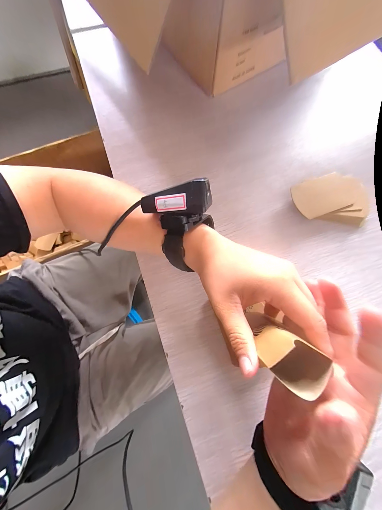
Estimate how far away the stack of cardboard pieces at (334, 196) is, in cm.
30.4
